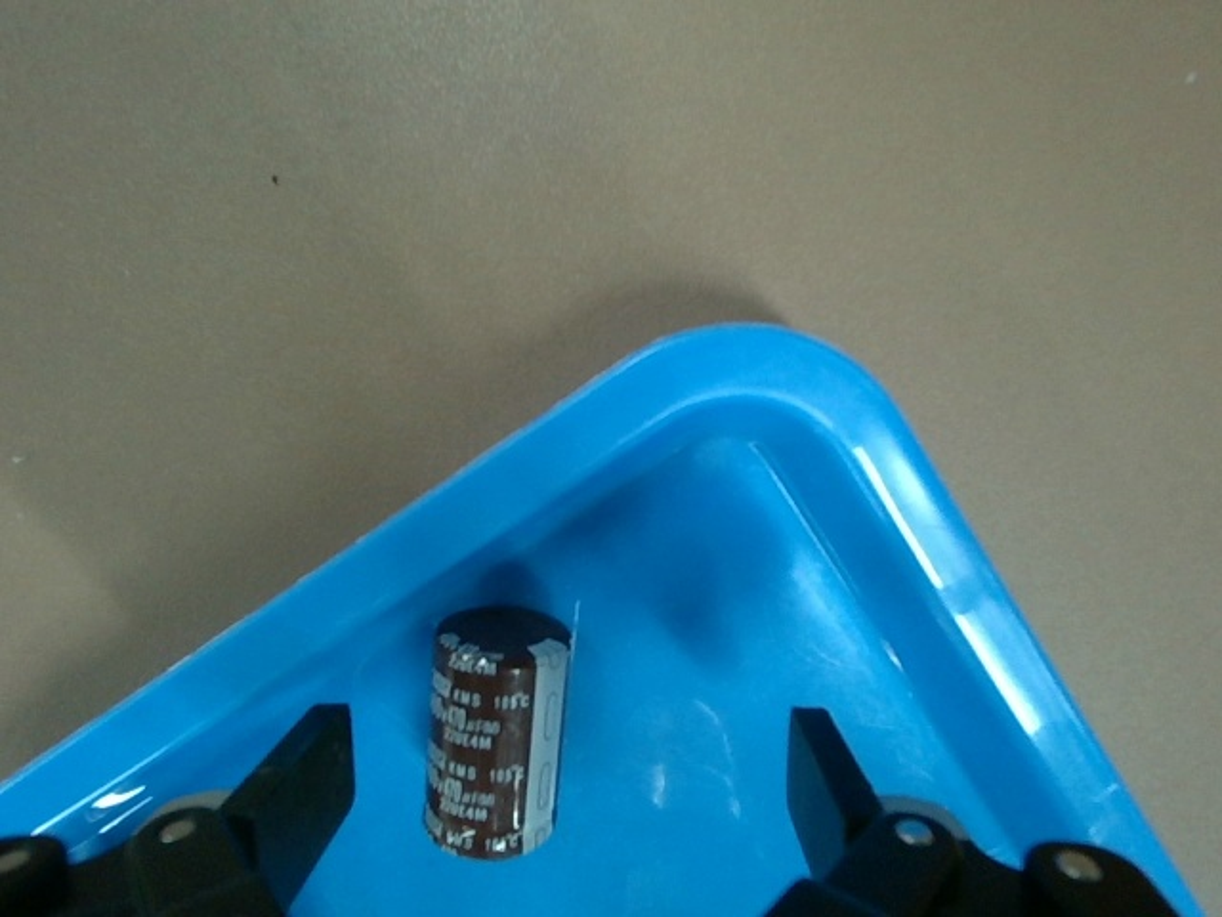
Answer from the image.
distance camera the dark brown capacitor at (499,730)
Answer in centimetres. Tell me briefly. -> In camera coordinates, the dark brown capacitor at (499,730) has a depth of 15 centimetres.
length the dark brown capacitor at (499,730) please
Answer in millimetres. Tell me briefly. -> A ruler laid along the dark brown capacitor at (499,730) would read about 52 millimetres.
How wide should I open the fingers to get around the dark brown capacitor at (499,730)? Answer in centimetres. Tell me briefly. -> Width-wise, the dark brown capacitor at (499,730) comes in at 3 centimetres.
